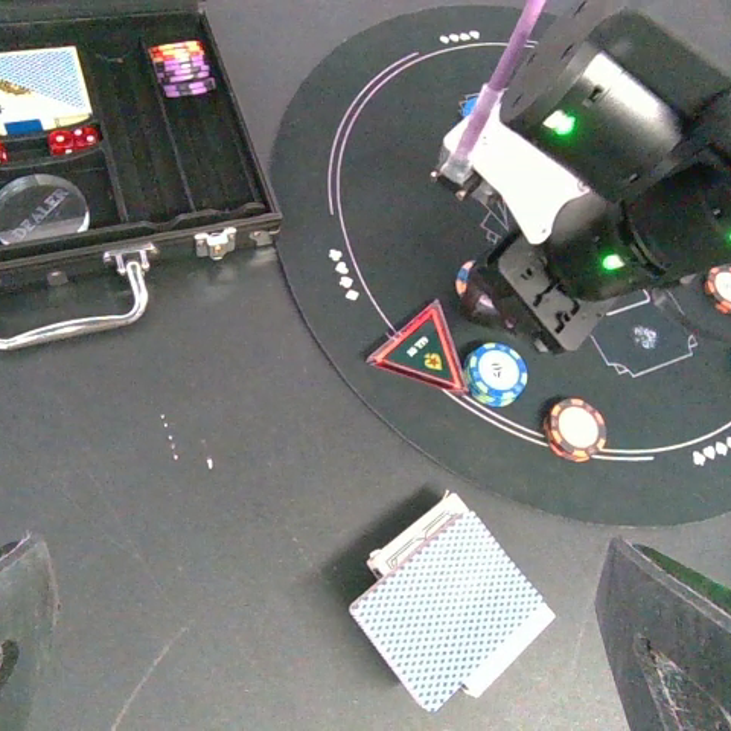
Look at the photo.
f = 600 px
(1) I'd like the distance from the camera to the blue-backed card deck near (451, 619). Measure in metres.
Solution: approximately 0.316 metres
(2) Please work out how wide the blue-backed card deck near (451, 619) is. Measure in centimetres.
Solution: approximately 8.9 centimetres
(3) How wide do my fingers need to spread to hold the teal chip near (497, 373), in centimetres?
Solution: approximately 4.3 centimetres
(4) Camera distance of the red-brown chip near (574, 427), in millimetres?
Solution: approximately 394 millimetres
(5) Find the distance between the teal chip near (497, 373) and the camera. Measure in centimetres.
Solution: approximately 39.6 centimetres
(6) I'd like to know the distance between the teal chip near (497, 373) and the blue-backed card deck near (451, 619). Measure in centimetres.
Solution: approximately 16.0 centimetres
